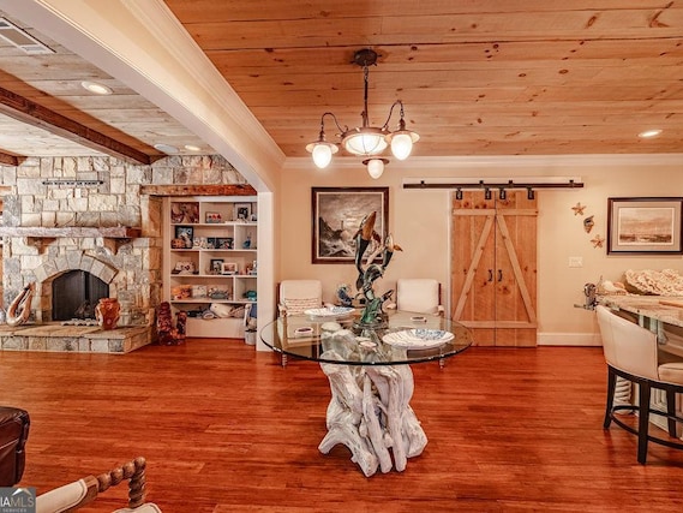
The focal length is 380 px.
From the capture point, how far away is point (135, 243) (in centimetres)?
481

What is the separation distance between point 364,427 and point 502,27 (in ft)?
7.44

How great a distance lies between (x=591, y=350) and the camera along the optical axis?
4551 mm

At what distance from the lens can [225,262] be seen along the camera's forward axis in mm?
5258

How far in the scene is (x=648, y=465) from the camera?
213cm

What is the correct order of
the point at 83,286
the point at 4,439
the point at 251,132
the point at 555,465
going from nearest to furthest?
the point at 4,439 < the point at 555,465 < the point at 251,132 < the point at 83,286

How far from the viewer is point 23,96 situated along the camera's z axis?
286 cm

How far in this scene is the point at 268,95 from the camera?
9.23 ft

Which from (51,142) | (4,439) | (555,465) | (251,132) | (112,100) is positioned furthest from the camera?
(51,142)

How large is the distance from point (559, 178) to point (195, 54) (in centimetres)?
431

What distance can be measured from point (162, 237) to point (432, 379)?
3893 millimetres

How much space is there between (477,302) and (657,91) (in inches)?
106

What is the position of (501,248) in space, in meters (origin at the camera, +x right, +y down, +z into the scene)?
(1.97, -0.10, 4.64)

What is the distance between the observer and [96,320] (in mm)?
4879

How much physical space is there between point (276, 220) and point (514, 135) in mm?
2814

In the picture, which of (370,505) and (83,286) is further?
(83,286)

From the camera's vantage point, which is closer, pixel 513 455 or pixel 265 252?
pixel 513 455

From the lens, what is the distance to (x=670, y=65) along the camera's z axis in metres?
2.34

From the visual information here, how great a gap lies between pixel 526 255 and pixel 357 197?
2209 millimetres

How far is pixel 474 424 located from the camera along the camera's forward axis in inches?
103

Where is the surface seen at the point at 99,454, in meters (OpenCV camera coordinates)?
(-1.46, 1.19, 2.27)

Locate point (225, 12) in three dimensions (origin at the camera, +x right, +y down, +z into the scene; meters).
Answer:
(-0.56, -1.17, 1.82)
